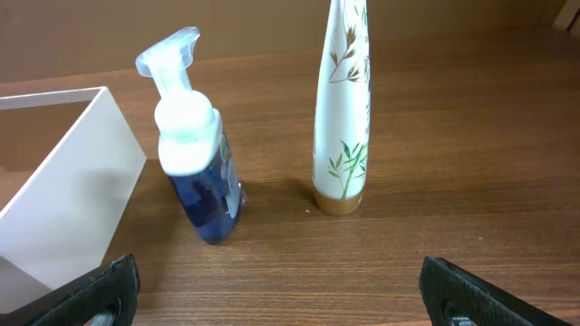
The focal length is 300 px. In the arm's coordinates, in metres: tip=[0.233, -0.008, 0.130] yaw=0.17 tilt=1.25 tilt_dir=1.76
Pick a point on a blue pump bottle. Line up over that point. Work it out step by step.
Blue pump bottle: pixel (200, 163)
Spot straight below the gripper: below the image
Offset right in the image ≈ -0.068 m
Offset up in the image ≈ 0.109 m
Image right, in the arm's axes = (cos(yaw), sin(yaw)) = (cos(0.17), sin(0.17)) = (0.986, 0.169)
Image up, in the arm's axes = (-sin(yaw), cos(yaw)) = (-0.169, 0.986)
Move = offset right × image right + offset up × image up = -0.068 × (0.986, 0.169) + 0.109 × (-0.169, 0.986) = (-0.085, 0.096) m
New position = tip + move = (0.233, -0.008) + (-0.085, 0.096) = (0.148, 0.088) m
Distance to move = √((-0.085)² + 0.096²) = 0.128 m
Lined up to begin with (within 0.02 m)? 0.128 ≥ 0.02, so no
